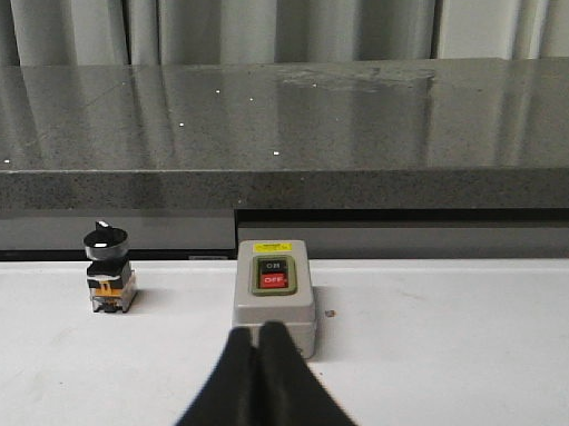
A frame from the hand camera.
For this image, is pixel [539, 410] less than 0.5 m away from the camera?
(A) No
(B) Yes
(B) Yes
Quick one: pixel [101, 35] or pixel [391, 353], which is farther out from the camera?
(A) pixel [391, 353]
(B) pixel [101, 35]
(B) pixel [101, 35]
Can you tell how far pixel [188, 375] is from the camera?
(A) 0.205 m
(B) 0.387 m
(B) 0.387 m
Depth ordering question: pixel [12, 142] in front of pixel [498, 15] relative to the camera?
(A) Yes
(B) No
(A) Yes
